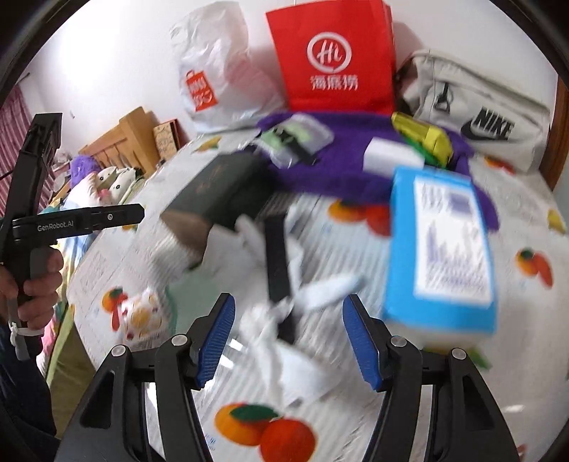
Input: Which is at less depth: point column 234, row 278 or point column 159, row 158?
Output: point column 234, row 278
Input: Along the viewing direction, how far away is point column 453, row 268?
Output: 11.7 centimetres
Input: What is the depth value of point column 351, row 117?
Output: 34.6 centimetres
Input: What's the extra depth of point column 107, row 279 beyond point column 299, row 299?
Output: 6.4 centimetres
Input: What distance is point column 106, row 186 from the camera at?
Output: 89.9 centimetres
